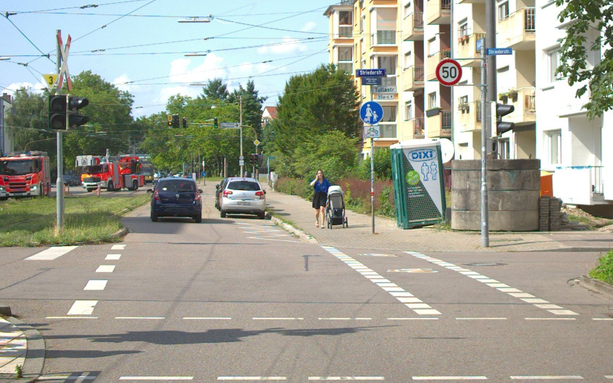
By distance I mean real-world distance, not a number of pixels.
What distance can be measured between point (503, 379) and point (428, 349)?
1790 millimetres

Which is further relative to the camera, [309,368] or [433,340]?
[433,340]

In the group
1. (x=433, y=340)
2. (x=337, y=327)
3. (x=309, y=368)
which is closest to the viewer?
(x=309, y=368)

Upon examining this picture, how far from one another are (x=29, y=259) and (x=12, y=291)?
20.1ft

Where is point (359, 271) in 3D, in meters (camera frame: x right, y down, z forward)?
(0.84, 1.25, 19.88)

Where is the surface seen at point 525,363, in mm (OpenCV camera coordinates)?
(1717, 1338, 9867)

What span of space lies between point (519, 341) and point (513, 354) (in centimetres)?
80

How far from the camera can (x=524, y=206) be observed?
98.7 ft

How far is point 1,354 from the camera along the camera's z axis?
1024cm

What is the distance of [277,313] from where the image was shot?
1362 cm

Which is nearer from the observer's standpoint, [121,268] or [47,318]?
[47,318]

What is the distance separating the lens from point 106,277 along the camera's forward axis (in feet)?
59.5

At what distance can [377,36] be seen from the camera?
78.4 meters

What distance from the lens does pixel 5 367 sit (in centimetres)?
955

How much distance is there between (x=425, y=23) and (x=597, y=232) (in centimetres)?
3763

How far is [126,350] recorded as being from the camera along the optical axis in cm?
1058

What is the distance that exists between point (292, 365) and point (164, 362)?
1.01 meters

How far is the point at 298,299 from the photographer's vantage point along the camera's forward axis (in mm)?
15089

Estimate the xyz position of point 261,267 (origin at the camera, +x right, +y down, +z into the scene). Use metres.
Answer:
(-0.74, 1.24, 20.47)

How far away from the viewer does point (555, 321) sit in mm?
12840

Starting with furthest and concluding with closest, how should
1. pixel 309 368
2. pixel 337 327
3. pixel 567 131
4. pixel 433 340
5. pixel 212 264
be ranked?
1. pixel 567 131
2. pixel 212 264
3. pixel 337 327
4. pixel 433 340
5. pixel 309 368

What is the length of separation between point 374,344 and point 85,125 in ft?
57.4

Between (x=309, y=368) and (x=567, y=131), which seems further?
(x=567, y=131)
